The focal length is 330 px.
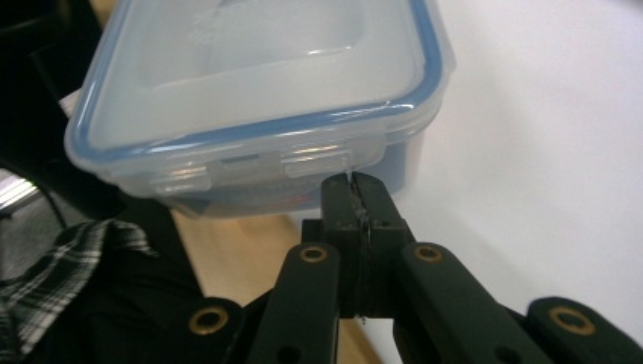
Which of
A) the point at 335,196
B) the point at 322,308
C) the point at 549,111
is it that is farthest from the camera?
the point at 549,111

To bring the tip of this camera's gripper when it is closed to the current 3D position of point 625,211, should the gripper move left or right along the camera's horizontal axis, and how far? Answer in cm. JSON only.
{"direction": "right", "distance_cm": 11.9}

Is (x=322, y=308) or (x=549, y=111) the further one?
(x=549, y=111)

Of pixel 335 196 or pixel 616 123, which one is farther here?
pixel 616 123

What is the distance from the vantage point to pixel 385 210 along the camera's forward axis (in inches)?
3.45

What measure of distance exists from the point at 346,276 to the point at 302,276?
1.9 centimetres

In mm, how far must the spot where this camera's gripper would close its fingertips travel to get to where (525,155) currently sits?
101

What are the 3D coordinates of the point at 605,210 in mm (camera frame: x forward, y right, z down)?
(139, 121, 12)

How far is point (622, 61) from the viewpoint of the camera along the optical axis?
16.6 cm

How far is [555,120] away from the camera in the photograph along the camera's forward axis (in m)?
0.160

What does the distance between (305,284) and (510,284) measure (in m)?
0.111

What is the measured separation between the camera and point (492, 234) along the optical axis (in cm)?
14.5

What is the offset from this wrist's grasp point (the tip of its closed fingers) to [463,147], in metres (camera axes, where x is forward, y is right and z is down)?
(0.052, 0.063, -0.026)

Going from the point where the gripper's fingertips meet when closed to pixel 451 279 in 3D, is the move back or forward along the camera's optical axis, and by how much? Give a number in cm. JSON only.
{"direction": "back", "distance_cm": 4.9}

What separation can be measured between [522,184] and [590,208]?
27mm

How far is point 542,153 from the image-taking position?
0.507 feet

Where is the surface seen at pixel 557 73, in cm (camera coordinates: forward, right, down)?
(17.1, 12.4, -5.7)

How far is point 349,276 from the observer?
81mm

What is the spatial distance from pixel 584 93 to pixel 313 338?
0.187 meters

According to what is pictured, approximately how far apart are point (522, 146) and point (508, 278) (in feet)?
0.212

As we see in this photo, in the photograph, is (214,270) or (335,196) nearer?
(335,196)

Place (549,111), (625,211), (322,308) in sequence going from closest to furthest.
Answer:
1. (322,308)
2. (625,211)
3. (549,111)

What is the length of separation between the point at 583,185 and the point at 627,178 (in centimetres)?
1.8

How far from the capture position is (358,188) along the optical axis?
0.101 metres

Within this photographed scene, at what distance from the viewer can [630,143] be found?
148mm

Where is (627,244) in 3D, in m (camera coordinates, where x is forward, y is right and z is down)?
(0.132, 0.123, 0.025)

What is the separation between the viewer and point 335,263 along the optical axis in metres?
0.069
